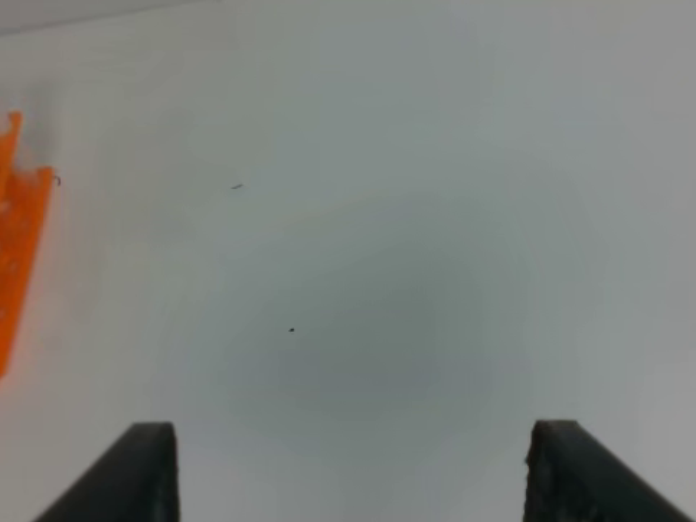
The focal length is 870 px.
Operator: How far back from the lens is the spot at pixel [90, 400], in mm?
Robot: 451
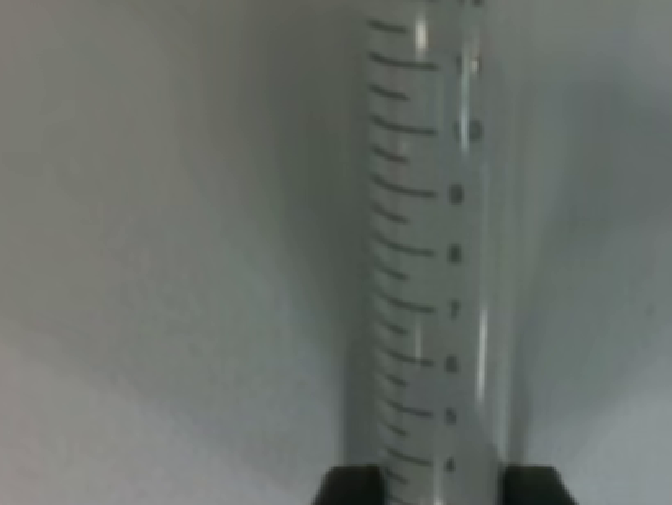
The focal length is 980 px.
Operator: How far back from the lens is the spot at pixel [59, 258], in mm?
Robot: 122
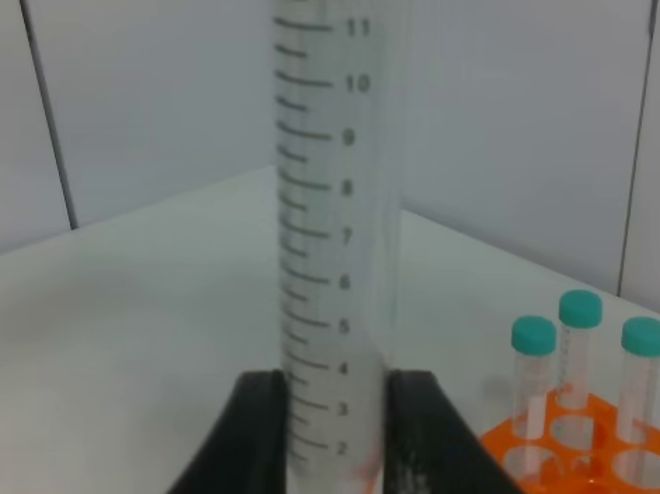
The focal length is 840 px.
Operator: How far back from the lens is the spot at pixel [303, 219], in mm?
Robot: 102
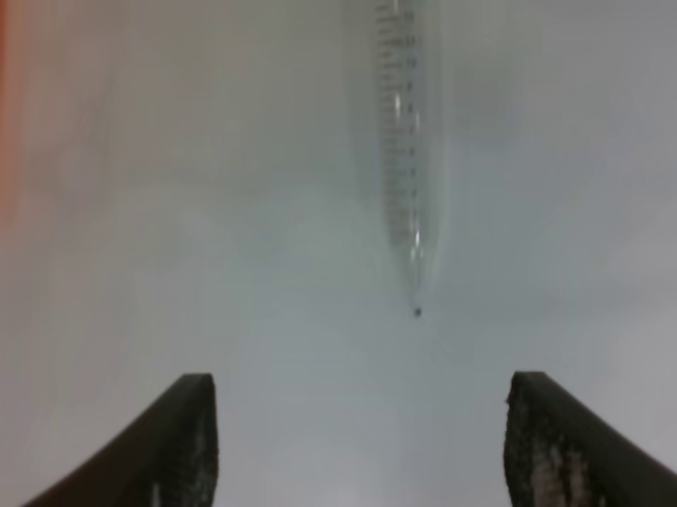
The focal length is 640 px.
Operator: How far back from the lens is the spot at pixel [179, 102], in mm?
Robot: 217
